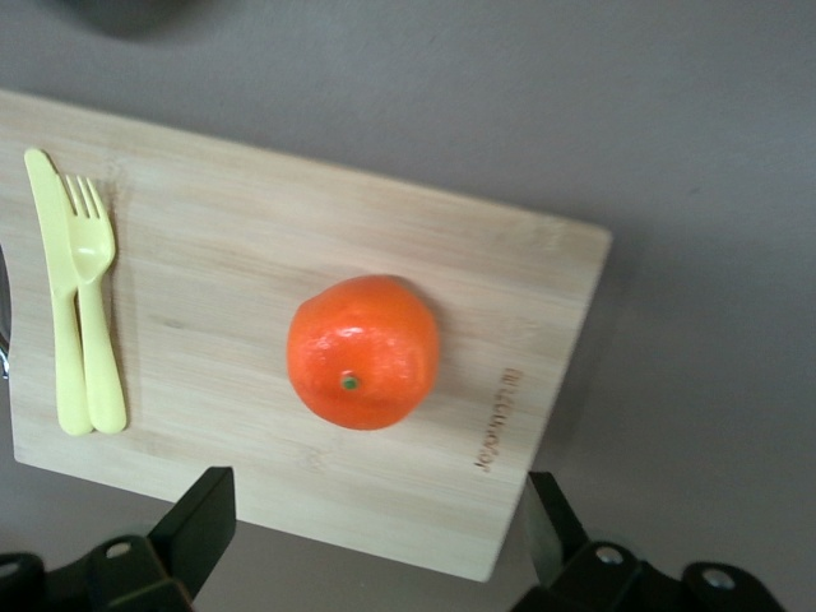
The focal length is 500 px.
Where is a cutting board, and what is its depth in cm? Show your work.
Position in the image: (255, 268)
Edges: (10, 282), (551, 406)
Apparent span = √((551 - 10)² + (406 - 282)²) = 555 px
True span ≈ 32.6 cm
Depth = focal length · true span / apparent span = 500 · 32.6 / 555 = 29.4 cm
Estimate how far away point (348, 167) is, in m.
0.260
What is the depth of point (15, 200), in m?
0.273
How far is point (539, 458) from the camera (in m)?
0.304
